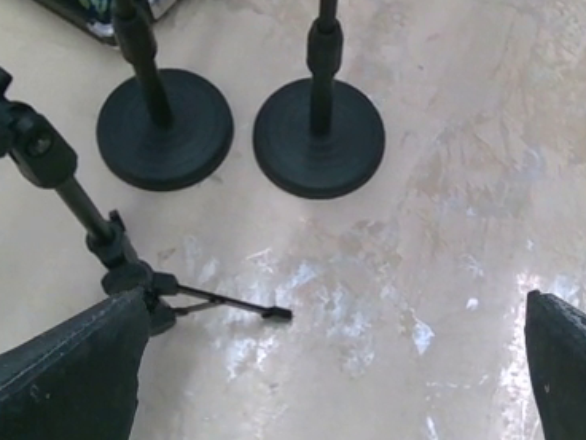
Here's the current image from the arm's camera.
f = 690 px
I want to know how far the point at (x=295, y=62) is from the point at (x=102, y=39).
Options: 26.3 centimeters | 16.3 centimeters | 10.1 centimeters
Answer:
16.3 centimeters
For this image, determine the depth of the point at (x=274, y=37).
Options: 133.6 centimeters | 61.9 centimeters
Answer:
61.9 centimeters
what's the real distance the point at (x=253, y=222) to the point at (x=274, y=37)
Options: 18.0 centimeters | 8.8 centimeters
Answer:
18.0 centimeters
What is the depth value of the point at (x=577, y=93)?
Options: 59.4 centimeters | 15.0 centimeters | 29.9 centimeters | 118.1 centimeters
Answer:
59.4 centimeters
